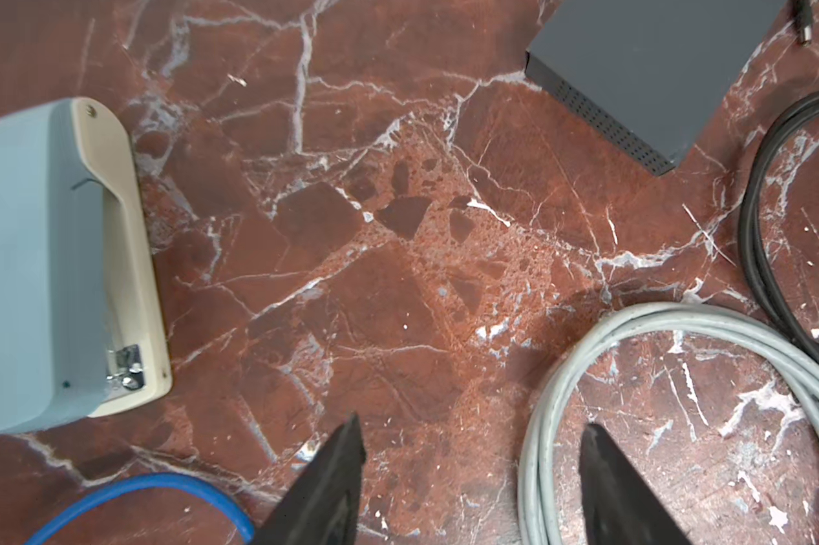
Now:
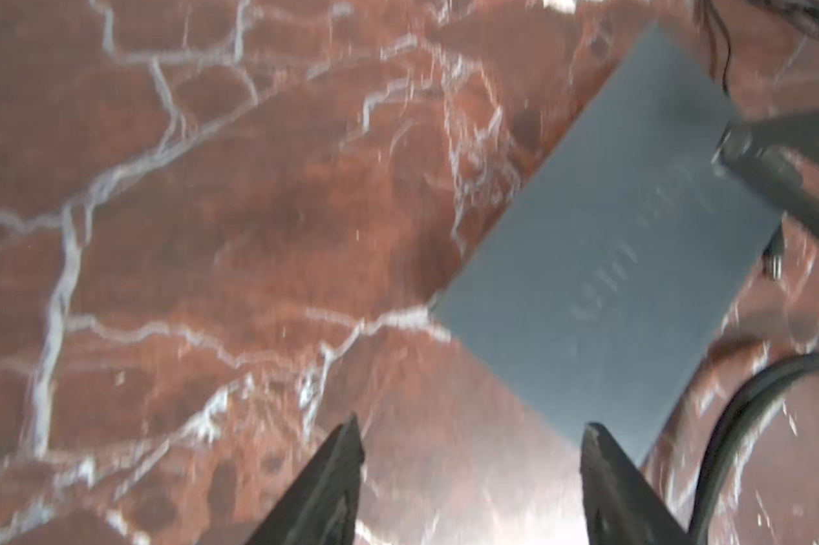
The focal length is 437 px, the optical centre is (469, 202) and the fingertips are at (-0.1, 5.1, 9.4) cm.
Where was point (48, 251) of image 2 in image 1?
[294, 40]
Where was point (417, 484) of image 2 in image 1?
[524, 183]
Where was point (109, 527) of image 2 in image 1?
[338, 193]
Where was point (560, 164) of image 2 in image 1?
out of view
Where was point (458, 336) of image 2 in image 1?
[546, 88]
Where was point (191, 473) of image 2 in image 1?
[381, 166]
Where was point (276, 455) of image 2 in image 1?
[431, 159]
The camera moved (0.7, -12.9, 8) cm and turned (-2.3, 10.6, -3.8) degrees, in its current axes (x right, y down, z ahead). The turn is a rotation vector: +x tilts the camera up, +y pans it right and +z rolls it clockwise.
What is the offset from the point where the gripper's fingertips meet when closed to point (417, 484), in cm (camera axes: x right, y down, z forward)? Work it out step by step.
Match in image 1: (524, 183)
Lens distortion: small
Without the rotation = (524, 183) rotated by (2.3, -10.6, 3.8) degrees = (445, 167)
Disparity in y = 167 - 484 = -317 px
Pixels from centre = 167 - 202 = -35 px
Depth = (focal length * move down - pixels from centre * move ahead) / disparity = (437 * (-12.9) - (-35) * 8) / (-317) = (-5637.3 - (-280)) / (-317) = -5357.3 / (-317) = 16.9 cm
Right of the camera: about -2.0 cm
Down from the camera: about 10.3 cm
From the fingertips = (right, down, depth) - fingertips = (-2.0, 10.3, 16.9) - (-0.1, 5.1, 9.4) = (-1.9, 5.2, 7.5) cm
Is that point where the fingertips would close? no
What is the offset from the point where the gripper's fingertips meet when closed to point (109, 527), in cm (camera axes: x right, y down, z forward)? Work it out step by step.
Match in image 1: (338, 193)
Lens distortion: small
Without the rotation = (338, 193) rotated by (2.3, -10.6, 3.8) degrees = (245, 162)
Disparity in y = 162 - 527 = -365 px
Pixels from centre = 162 - 202 = -40 px
Depth = (focal length * move down - pixels from centre * move ahead) / disparity = (437 * (-12.9) - (-40) * 8) / (-365) = (-5637.3 - (-320)) / (-365) = -5317.3 / (-365) = 14.6 cm
Right of the camera: about -12.1 cm
Down from the camera: about 10.2 cm
From the fingertips = (right, down, depth) - fingertips = (-12.1, 10.2, 14.6) - (-0.1, 5.1, 9.4) = (-12.0, 5.1, 5.2) cm
Is that point where the fingertips would close? no
